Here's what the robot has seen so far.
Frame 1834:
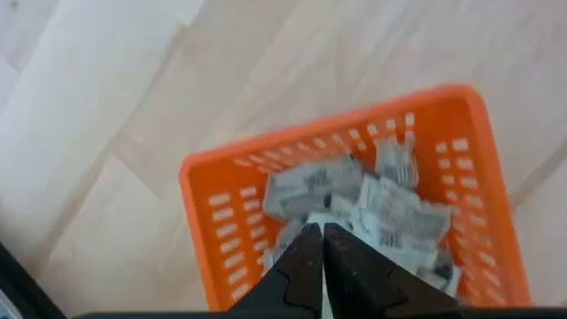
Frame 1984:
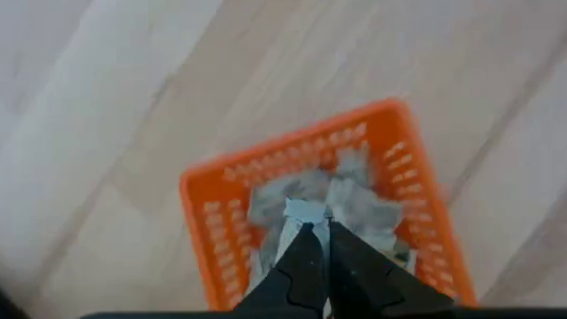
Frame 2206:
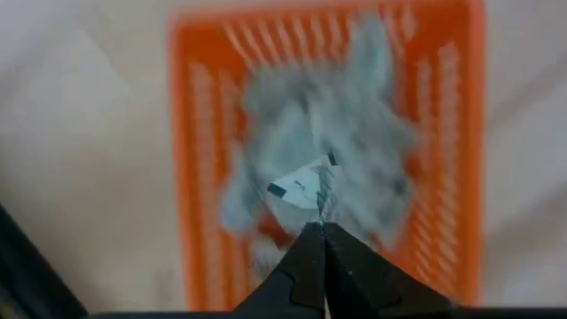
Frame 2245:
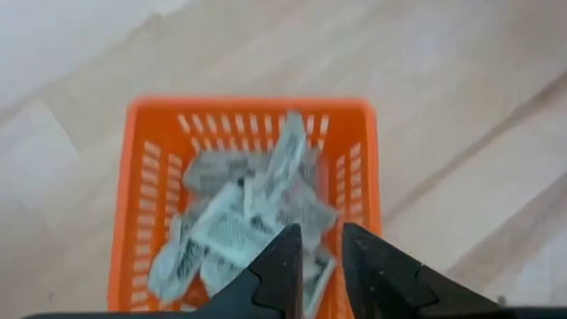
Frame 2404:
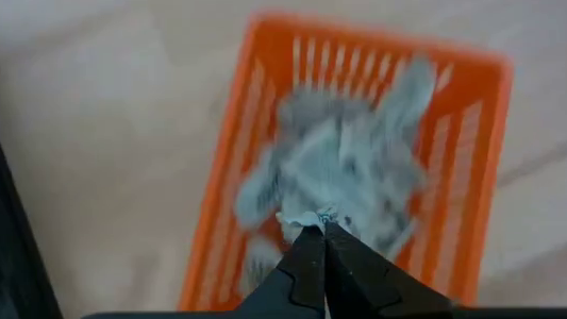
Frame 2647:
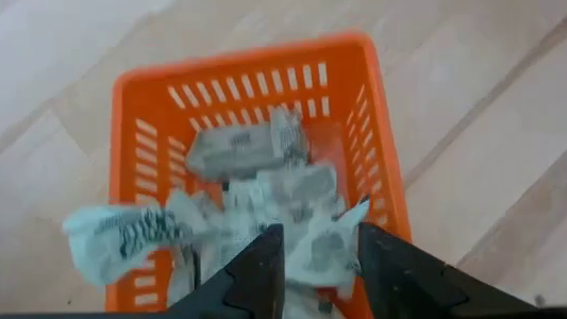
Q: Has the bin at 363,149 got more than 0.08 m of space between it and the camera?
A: Yes
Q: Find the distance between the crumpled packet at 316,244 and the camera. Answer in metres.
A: 0.142 m
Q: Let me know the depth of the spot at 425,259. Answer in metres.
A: 0.077 m
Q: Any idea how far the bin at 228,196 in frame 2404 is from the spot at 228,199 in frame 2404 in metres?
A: 0.001 m
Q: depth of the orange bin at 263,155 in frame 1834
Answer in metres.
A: 0.144 m
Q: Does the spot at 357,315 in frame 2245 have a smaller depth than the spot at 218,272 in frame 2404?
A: Yes
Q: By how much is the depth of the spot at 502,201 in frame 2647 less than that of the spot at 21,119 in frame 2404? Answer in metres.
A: 0.050 m
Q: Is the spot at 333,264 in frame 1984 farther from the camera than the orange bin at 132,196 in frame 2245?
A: No
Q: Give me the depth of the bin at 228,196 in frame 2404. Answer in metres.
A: 0.157 m
